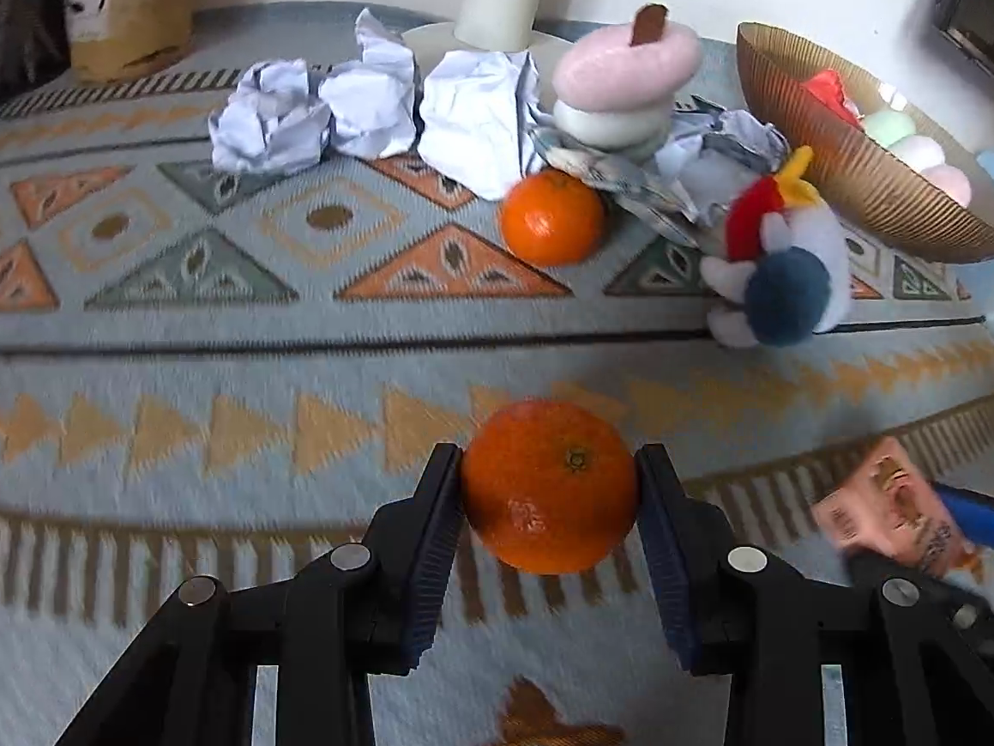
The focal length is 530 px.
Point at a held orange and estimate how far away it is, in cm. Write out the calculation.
Position in the image: (549, 485)
Opposite edges: (464, 496), (636, 476)
Apparent size = √((636 - 464)² + (496 - 476)²) = 173 px
True size ≈ 3.6 cm
Depth = focal length · true size / apparent size = 530 · 3.6 / 173 = 11.0 cm
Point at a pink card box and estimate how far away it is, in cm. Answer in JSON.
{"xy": [890, 512], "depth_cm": 14.4}
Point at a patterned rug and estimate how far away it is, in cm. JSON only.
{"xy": [122, 282], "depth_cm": 14.6}
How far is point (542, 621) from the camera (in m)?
0.119
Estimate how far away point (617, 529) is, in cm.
10.3
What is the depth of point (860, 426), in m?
0.192
